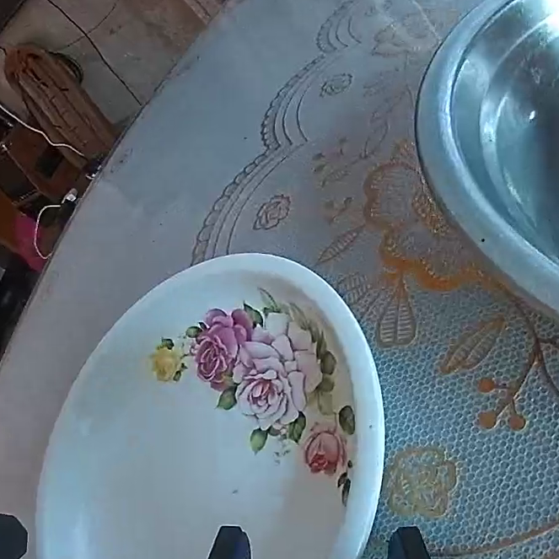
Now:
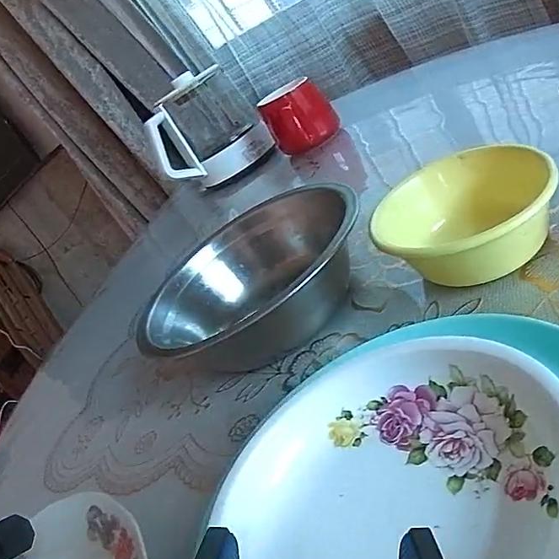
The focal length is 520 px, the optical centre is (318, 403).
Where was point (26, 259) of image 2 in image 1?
[62, 48]
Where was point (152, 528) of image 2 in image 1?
out of view
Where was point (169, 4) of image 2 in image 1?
out of view
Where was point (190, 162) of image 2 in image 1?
out of view
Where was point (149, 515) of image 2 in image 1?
out of view
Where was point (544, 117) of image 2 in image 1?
out of view
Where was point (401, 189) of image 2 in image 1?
out of view
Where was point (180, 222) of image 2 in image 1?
out of view
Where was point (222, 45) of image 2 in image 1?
out of view
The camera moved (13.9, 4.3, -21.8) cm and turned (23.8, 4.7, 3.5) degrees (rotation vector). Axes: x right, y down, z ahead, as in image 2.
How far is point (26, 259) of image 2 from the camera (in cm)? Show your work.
Match in image 1: (62, 48)
Lens distortion: too large to triangulate
Depth: about 170.1 cm
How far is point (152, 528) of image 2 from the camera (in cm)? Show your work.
Match in image 1: out of view, so can't triangulate
Depth: about 28.4 cm
